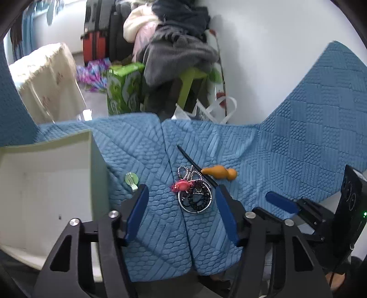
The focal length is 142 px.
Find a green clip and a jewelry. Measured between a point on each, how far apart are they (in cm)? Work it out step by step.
Green clip: at (132, 180), depth: about 23.3 cm
Jewelry: at (193, 194), depth: about 26.0 cm
Difference across the image: about 11.4 cm
Depth difference = 26.0 - 23.3 = 2.7 cm
Total distance = sqrt(difference across the image^2 + depth difference^2) = sqrt(11.4^2 + 2.7^2) = 11.7 cm
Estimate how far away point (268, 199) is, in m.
0.173
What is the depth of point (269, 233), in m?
0.061
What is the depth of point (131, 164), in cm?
26.1
